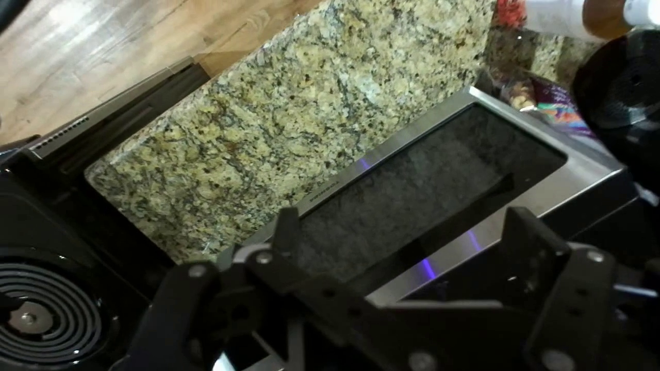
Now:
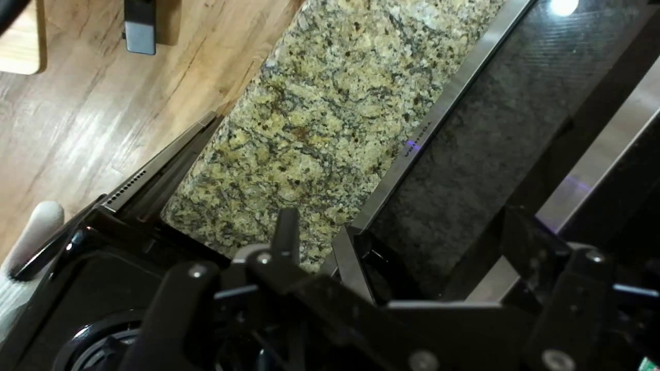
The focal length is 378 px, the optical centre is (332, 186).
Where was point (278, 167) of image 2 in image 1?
[203, 168]
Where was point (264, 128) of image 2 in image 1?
[199, 132]
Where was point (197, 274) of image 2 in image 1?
on the gripper
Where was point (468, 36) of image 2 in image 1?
[400, 118]
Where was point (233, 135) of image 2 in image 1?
[170, 129]
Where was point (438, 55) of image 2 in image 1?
[369, 125]
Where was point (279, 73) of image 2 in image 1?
[226, 93]
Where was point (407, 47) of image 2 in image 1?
[345, 110]
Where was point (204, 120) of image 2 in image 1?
[178, 66]
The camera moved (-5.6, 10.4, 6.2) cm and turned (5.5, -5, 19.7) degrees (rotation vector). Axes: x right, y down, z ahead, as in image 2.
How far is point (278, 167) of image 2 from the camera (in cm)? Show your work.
Same point in image 1: (203, 168)
Lens distortion: small
Corrected for the turn = (203, 168) rotated by (-5.5, 5, -19.7) degrees = (245, 242)
Disparity in y = 242 - 167 = 75 px
Pixels from centre = 242 - 186 = 56 px
Depth = (focal length * move down - pixels from centre * move ahead) / disparity = (378 * 10.4 - 56 * 6.2) / 75 = (3931.2 - 347.2) / 75 = 3584 / 75 = 47.8 cm
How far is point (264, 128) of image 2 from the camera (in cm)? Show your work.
Same point in image 1: (199, 132)
Lens distortion: small
Corrected for the turn = (199, 132) rotated by (-5.5, 5, -19.7) degrees = (231, 210)
Disparity in y = 210 - 128 = 82 px
Pixels from centre = 210 - 186 = 24 px
Depth = (focal length * move down - pixels from centre * move ahead) / disparity = (378 * 10.4 - 24 * 6.2) / 82 = (3931.2 - 148.8) / 82 = 3782.4 / 82 = 46.1 cm
